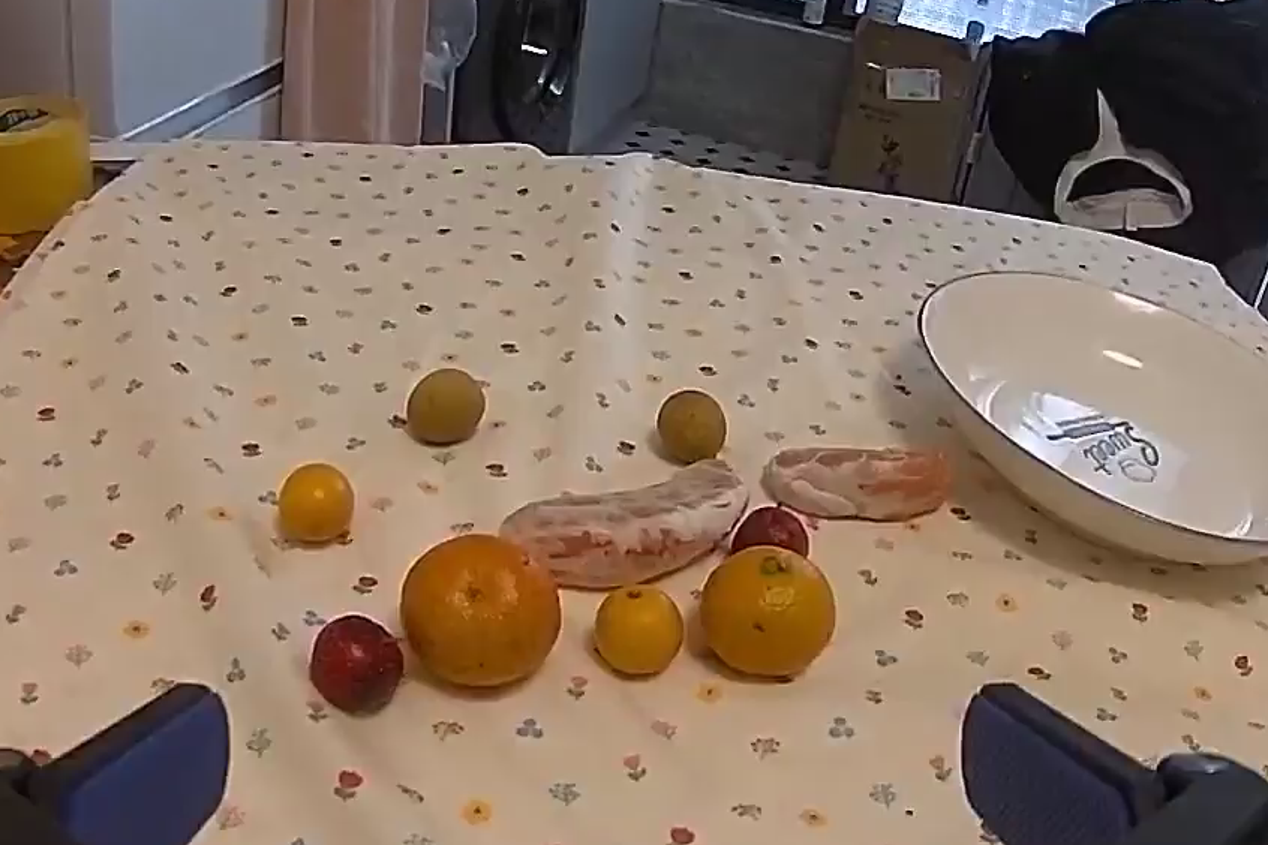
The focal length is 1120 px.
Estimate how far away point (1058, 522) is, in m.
0.395
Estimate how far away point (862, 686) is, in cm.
32.1
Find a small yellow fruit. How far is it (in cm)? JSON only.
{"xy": [640, 628], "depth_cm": 31.0}
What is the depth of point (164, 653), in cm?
29.6
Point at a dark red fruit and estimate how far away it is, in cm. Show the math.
Location: (357, 661)
Endpoints: (314, 643), (398, 685)
Span in pixels = √((398 - 314)² + (685 - 643)²) = 94 px
Physical span ≈ 2.5 cm
Distance from the camera = focal length × physical span / span in pixels = 1120 × 2.5 / 94 = 29.8 cm
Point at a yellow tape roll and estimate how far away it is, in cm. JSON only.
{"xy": [15, 155], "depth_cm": 48.4}
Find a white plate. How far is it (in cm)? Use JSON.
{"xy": [1106, 405], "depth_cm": 48.0}
